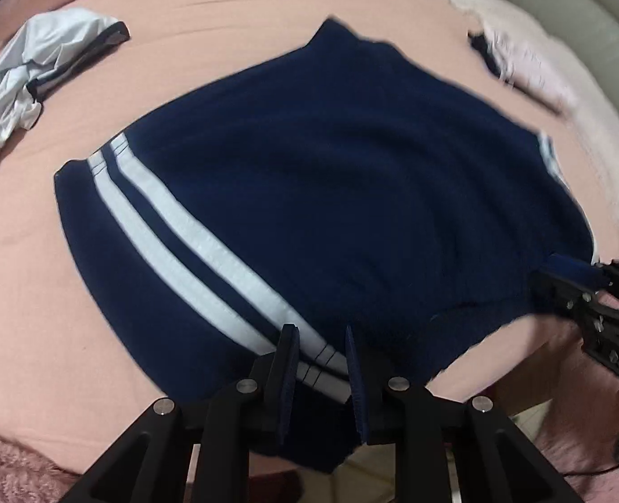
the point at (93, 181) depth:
0.16 m
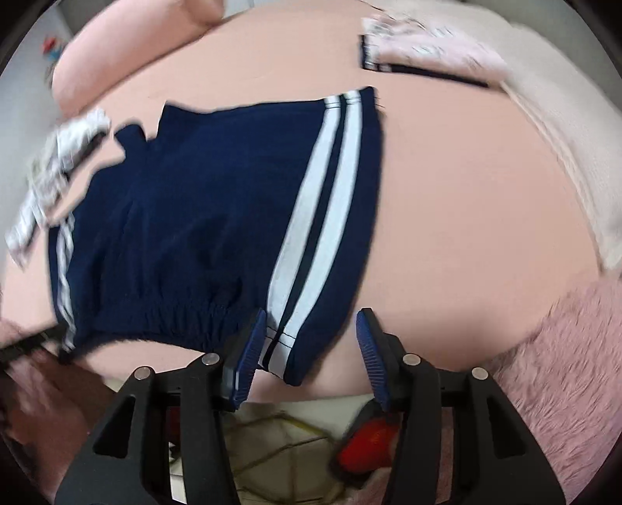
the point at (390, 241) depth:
0.17 m
